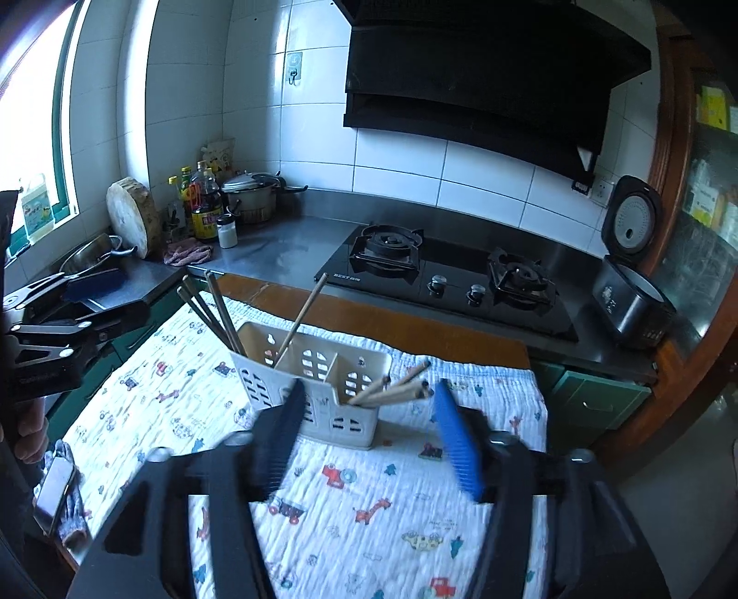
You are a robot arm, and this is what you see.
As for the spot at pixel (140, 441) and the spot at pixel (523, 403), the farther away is the spot at pixel (523, 403).
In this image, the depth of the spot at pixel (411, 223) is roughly 40.4 inches.
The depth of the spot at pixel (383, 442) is 14.9 inches.
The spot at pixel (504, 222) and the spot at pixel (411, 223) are 14.2 inches apart.
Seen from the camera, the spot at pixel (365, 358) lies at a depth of 13.3 inches.
